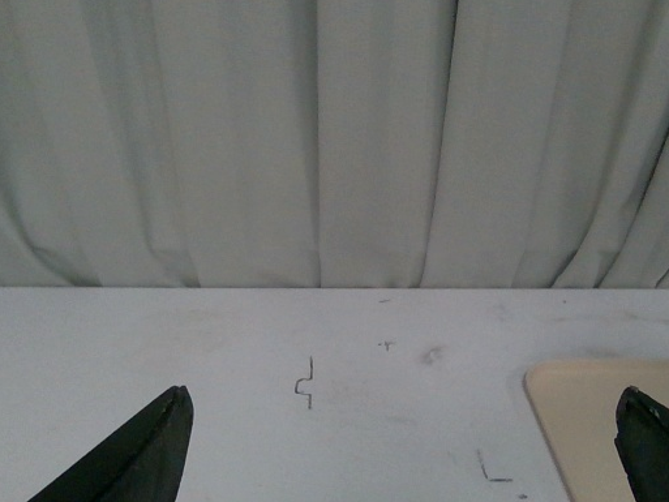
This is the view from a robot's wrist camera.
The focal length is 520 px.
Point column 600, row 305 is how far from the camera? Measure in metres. It's 0.59m away.
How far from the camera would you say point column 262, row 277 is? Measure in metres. About 0.61m.
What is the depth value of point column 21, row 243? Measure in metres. Depth: 0.59m.
